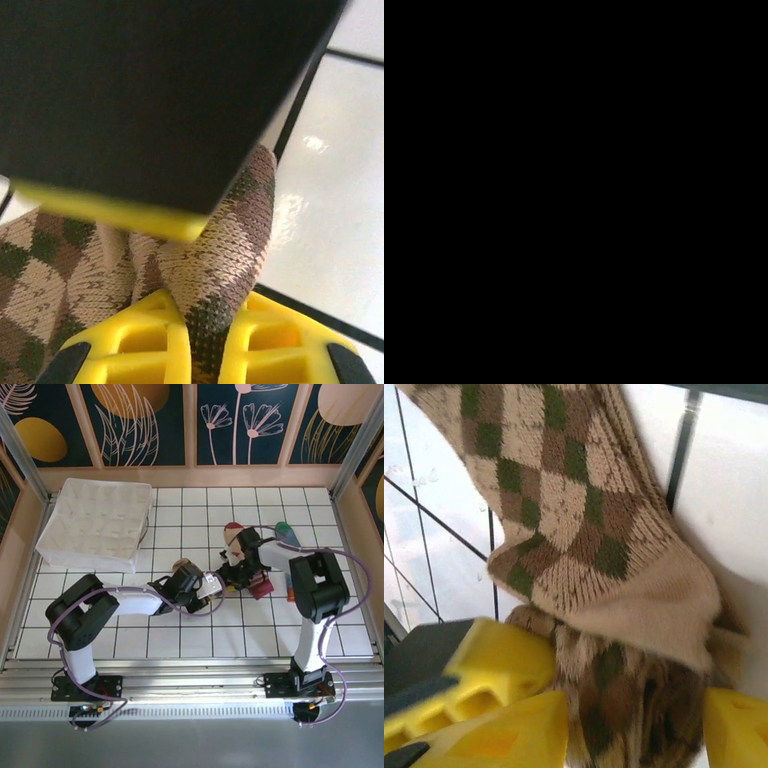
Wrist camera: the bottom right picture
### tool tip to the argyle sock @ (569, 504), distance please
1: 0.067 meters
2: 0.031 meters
1: 0.067 meters

